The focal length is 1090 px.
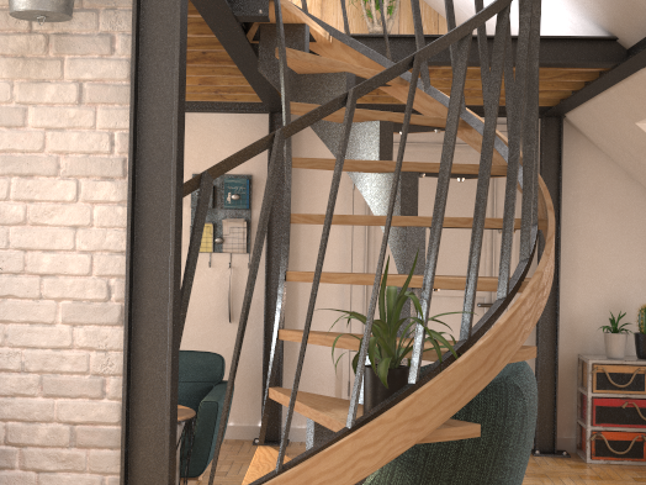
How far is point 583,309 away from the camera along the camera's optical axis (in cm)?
781

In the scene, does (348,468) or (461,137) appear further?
(461,137)

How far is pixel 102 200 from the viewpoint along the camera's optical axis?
3154 millimetres

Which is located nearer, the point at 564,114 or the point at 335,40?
the point at 335,40

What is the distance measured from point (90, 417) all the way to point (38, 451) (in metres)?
0.18

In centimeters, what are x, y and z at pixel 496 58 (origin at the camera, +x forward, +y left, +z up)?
(372, -59, 62)

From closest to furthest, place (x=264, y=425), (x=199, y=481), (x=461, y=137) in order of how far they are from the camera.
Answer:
1. (x=264, y=425)
2. (x=461, y=137)
3. (x=199, y=481)

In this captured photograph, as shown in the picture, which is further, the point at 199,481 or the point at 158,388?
the point at 199,481

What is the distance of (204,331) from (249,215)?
90 cm

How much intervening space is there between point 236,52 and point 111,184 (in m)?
2.20

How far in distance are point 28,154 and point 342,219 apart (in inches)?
59.5

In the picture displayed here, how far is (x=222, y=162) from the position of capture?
331cm

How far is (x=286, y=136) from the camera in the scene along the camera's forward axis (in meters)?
3.33

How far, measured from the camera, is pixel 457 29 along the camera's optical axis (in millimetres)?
3525

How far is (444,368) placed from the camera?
139 inches

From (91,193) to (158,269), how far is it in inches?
12.0

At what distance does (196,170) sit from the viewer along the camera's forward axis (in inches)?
311

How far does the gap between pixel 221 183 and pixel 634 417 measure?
3.27 m

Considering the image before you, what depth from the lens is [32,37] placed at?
3.16 meters

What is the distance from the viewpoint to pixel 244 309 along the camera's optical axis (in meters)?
3.31

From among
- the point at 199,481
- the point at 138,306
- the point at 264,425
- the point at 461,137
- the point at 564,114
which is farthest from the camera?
the point at 564,114

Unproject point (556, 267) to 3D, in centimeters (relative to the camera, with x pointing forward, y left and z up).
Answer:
(773, -163, -17)

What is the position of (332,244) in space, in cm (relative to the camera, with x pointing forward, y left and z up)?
(787, -6, -2)
